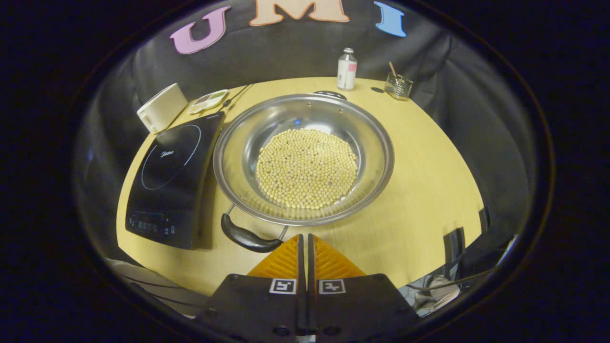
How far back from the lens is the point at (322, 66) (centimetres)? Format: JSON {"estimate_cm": 49.1}
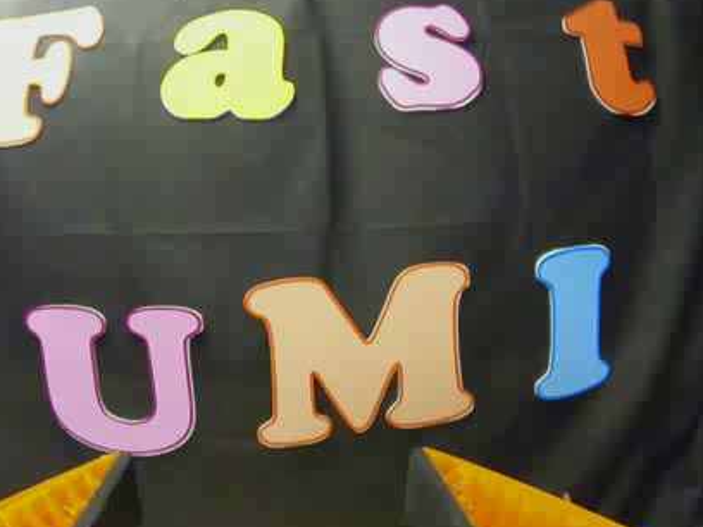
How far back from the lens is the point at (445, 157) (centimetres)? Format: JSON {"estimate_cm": 84.0}
